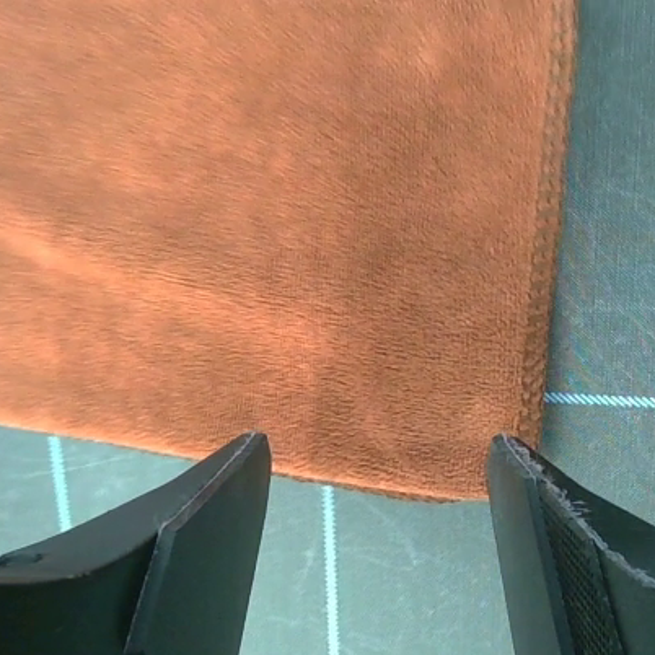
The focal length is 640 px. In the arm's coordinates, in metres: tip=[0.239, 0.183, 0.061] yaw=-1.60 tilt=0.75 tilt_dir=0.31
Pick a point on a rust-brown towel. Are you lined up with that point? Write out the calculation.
Rust-brown towel: at (175, 219)
Where the gripper would land, going straight down: (423, 413)
Offset right in the image: about -0.082 m
Offset up in the image: about 0.058 m
Image right, in the arm's axes = (cos(yaw), sin(yaw)) = (cos(-1.60), sin(-1.60)) = (-0.029, -1.000)
Image up, in the arm's axes = (-sin(yaw), cos(yaw)) = (1.000, -0.029)
Move = offset right * image right + offset up * image up = -0.082 * (-0.029, -1.000) + 0.058 * (1.000, -0.029) = (0.060, 0.080) m
Goal = tip + move = (0.239, 0.183) + (0.060, 0.080) = (0.299, 0.263) m
Length of the move = sqrt(0.060^2 + 0.080^2) = 0.100 m
Lined up (within 0.02 m)? 0.100 >= 0.02, so no
